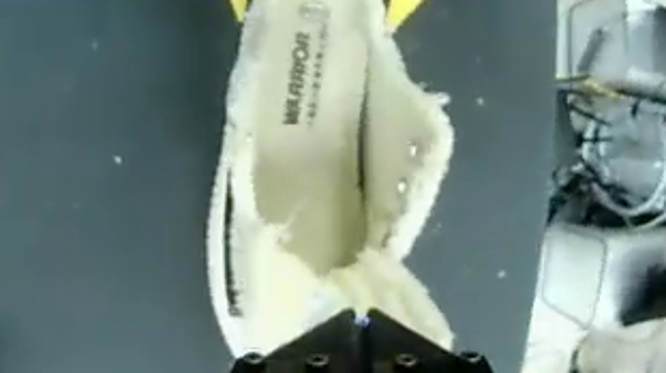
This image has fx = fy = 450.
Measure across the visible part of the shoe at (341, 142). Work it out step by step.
Physical size ≈ 9.0 cm
Opposite edges: (224, 141), (451, 144)
Size in pixels = sqrt((451 - 224)^2 + (144 - 141)^2) = 227 px
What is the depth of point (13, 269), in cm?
22.6
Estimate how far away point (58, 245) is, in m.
0.235
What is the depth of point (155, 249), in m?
0.251
